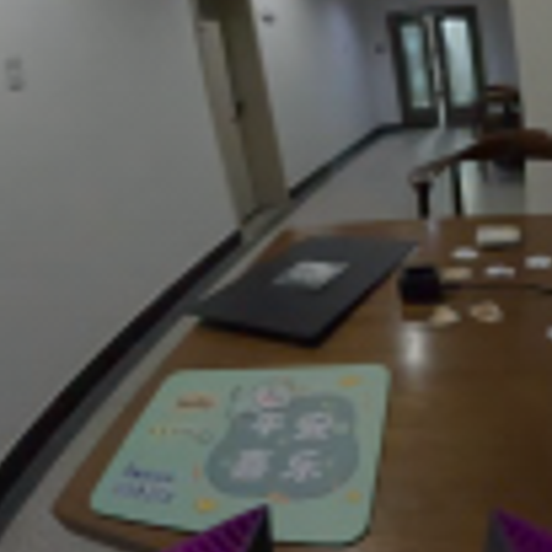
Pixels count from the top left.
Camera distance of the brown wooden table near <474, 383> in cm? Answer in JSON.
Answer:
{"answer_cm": 40.1}
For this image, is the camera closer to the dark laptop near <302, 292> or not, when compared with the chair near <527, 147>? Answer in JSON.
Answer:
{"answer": true}
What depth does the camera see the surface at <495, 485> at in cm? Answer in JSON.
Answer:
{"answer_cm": 28.9}
